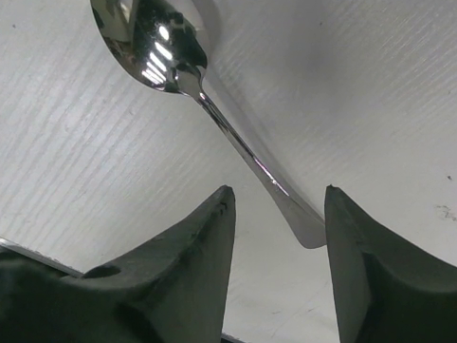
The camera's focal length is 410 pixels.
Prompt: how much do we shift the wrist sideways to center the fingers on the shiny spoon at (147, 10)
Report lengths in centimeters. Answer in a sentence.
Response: Relative to the jaws, the side-to-side position of the shiny spoon at (147, 10) is 4.6 centimeters left.

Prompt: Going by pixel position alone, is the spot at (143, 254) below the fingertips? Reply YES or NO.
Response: YES.

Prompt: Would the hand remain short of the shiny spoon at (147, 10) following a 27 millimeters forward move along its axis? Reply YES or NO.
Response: YES

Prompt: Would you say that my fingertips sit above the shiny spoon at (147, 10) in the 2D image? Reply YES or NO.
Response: NO.

